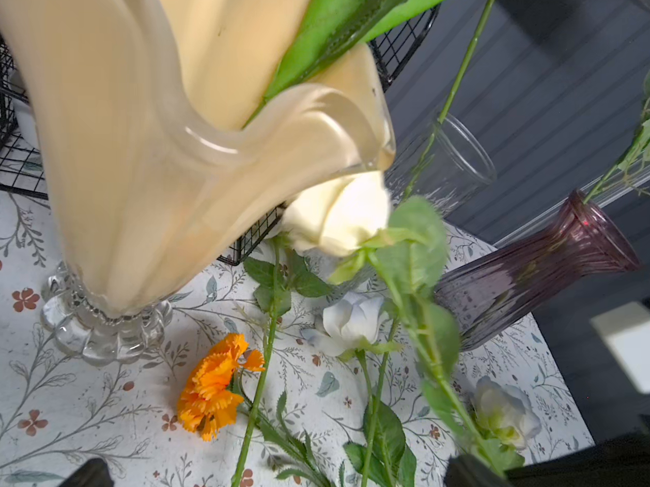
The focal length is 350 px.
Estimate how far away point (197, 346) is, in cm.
29.2
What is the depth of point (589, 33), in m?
0.472
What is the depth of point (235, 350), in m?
0.249
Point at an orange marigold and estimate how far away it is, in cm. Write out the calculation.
Location: (215, 383)
Endpoints: (193, 371), (243, 398)
Size in the image = √((243 − 193)² + (398 − 371)²) = 57 px
Physical size ≈ 3.9 cm
Distance from the camera = focal length × physical size ÷ size in the image = 350 × 3.9 ÷ 57 = 23.9 cm
